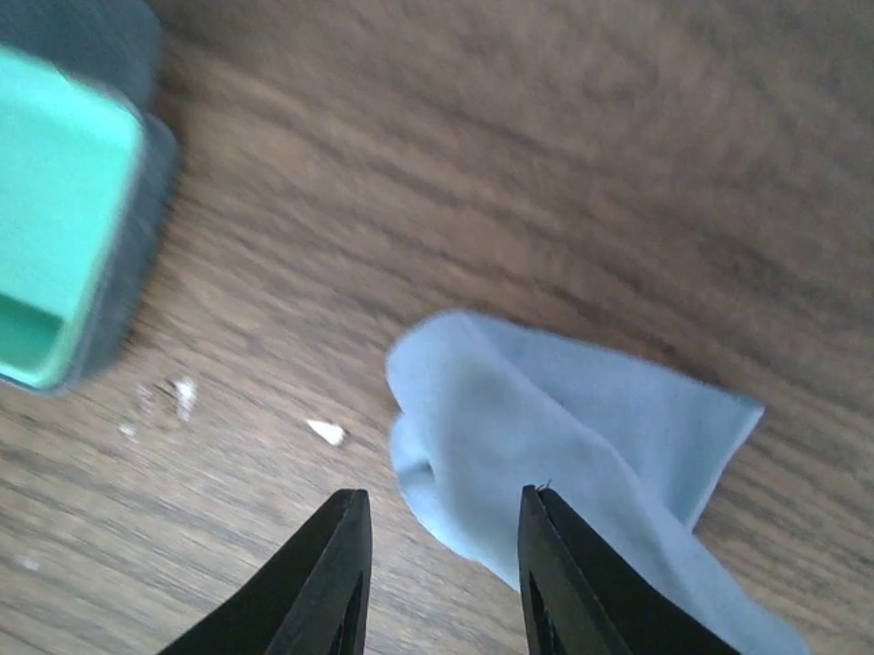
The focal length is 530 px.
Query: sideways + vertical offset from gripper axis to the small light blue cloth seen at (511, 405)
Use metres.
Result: Roughly 0.015 metres to the right and 0.005 metres up.
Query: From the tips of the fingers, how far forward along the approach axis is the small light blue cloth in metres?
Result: About 0.029 metres along the axis.
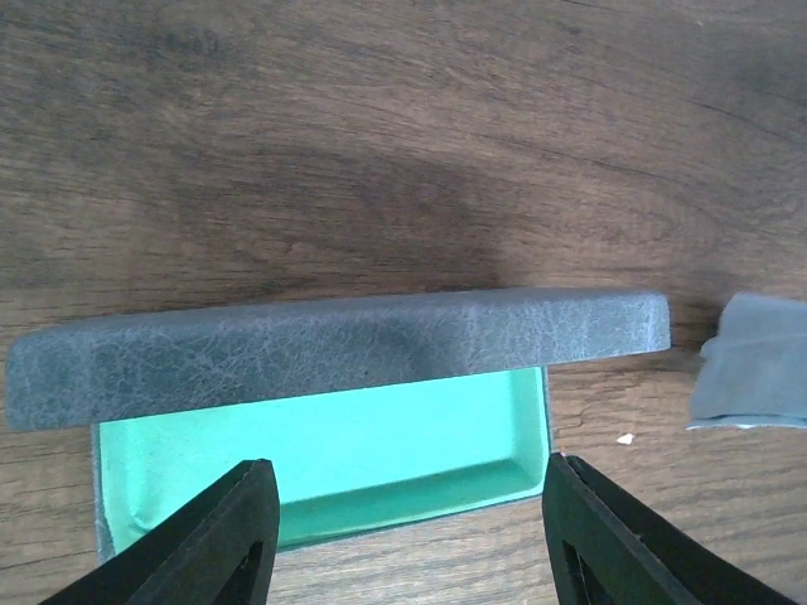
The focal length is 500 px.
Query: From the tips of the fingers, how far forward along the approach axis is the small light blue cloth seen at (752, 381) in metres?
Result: About 0.096 metres along the axis.
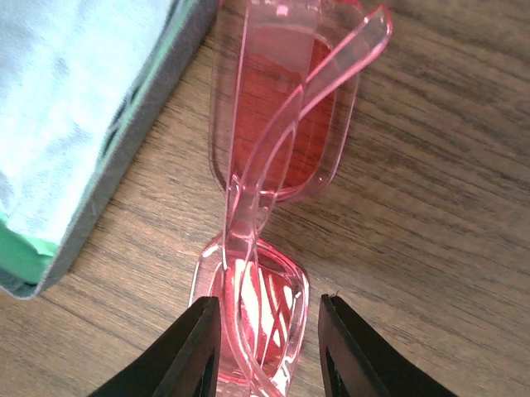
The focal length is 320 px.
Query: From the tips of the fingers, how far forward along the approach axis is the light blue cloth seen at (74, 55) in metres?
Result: About 0.055 metres along the axis.
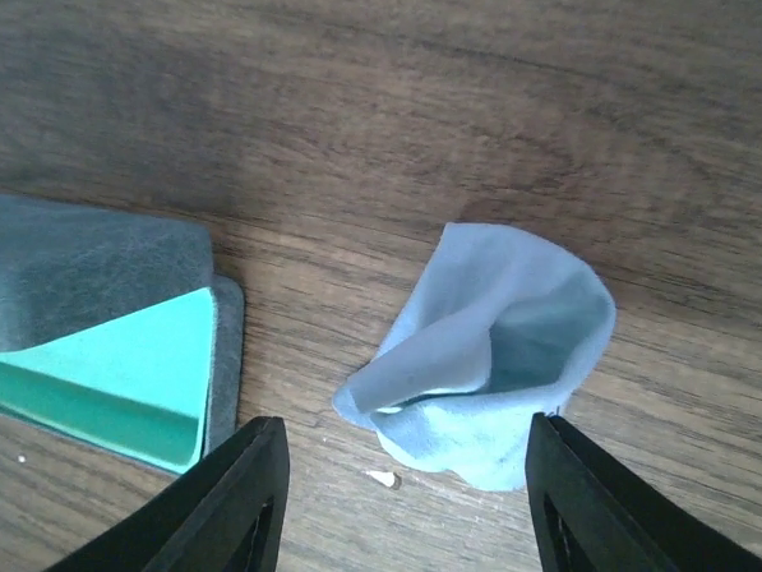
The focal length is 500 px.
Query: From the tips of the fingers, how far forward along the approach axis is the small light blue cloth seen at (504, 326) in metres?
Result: About 0.037 metres along the axis.
